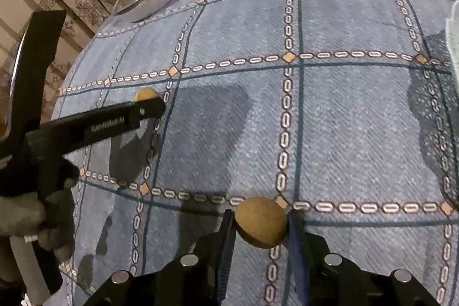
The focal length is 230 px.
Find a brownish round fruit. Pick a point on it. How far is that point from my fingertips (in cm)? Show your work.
Where the fingertips would meet: pixel (261, 223), depth ≈ 12.9 cm
Brownish round fruit: pixel (260, 219), depth ≈ 11.1 cm
Forward = object depth − fingertip depth = 11.1 − 12.9 = -1.8 cm
Right of the fingertips ≈ 0.0 cm
Down from the fingertips ≈ -0.7 cm
Distance = √(forward² + right² + down²) = √((-1.8)² + 0.0² + (-0.7)²) = 1.9 cm
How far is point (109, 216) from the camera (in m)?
0.199
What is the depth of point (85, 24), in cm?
46.7
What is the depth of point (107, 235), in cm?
19.3
